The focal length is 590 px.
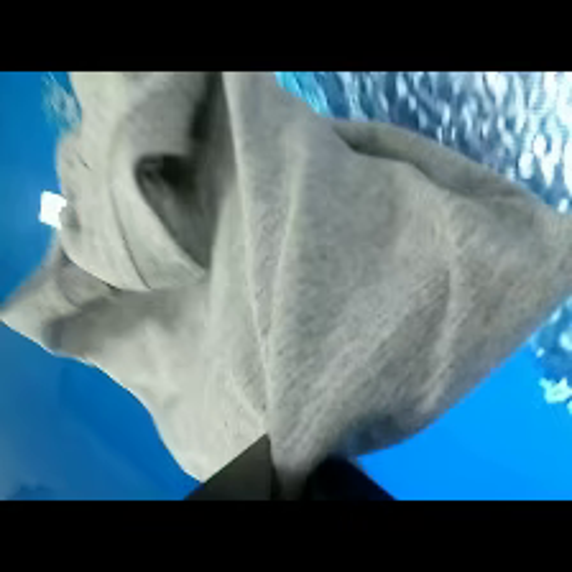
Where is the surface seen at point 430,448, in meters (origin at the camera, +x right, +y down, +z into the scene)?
(0.078, 0.055, 0.250)

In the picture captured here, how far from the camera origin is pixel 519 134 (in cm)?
20.9

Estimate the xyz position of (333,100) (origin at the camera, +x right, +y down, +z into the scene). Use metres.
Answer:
(0.038, -0.098, 0.264)

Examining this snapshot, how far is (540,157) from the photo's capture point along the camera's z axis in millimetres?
205

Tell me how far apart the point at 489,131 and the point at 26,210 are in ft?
1.26

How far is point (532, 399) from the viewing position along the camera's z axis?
0.22 metres

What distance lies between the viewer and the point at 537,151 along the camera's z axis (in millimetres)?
205

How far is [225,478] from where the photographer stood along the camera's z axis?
0.12 meters

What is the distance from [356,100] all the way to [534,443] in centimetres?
15.8

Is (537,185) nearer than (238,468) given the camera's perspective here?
No

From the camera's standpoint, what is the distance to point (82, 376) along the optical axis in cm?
45.5

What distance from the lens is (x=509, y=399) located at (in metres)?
0.23

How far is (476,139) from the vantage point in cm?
22.0

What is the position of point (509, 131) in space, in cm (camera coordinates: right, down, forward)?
(9.4, -6.7, 21.1)

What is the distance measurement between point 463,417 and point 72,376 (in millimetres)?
322

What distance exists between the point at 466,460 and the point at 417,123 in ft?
0.45

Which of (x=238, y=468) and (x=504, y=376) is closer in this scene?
(x=238, y=468)

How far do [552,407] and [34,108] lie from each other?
1.383ft

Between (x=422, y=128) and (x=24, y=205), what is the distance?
1.188 ft

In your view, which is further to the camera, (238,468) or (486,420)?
(486,420)

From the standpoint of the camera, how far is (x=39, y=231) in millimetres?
476
